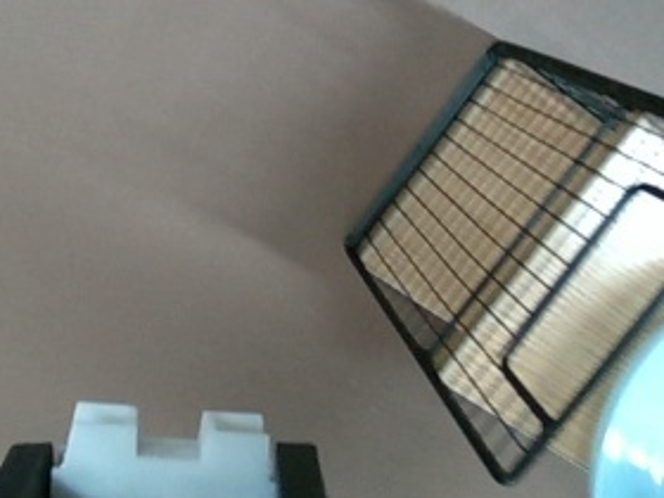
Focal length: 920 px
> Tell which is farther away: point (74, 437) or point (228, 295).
Point (228, 295), by depth.
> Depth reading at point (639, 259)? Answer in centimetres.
41.0 cm or so.
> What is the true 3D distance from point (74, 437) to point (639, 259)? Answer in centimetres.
Roughly 31.7 cm.
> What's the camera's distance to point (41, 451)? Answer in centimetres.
Its depth is about 15.3 cm.
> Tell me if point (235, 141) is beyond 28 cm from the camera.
yes
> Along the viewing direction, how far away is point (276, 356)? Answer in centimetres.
Maybe 59.7 cm.
